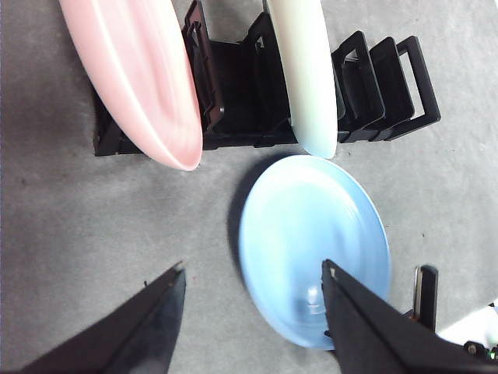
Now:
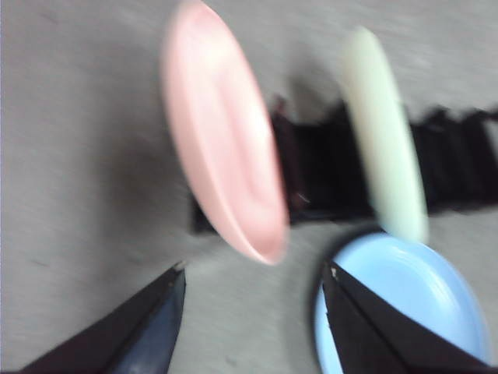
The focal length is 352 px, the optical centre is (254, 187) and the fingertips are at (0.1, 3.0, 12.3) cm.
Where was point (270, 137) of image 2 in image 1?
[183, 52]
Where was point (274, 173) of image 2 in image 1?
[189, 88]
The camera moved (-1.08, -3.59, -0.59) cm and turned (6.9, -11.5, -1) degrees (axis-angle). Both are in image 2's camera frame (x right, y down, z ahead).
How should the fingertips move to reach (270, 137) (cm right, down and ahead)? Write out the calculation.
Same point in image 1: (183, 52)
Lens distortion: small
With the camera's turn undone = (183, 52) rotated by (-6.9, 11.5, 1) degrees = (258, 100)
Disparity in y = 100 - 137 = -37 px
Pixels from centre = 100 - 187 = -87 px
Depth = (focal length · move down - pixels from centre · move ahead) / disparity = (352 · (-3.59) - (-87) · (-0.59)) / (-37) = (-1263.68 - 51.33) / (-37) = -1315.01 / (-37) = 35.5 cm
Right of the camera = (x - centre x) · depth / focal length = (270 - 254) · 35.5 / 352 = 1.6 cm
Down from the camera = (y - centre y) · depth / focal length = (137 - 187) · 35.5 / 352 = -5.0 cm
Offset = (right, down, depth) - fingertips = (1.6, -5.0, 35.5) - (0.1, 3.0, 12.3) = (1.5, -8.0, 23.2) cm
If I closed now, would that point be between the fingertips? no
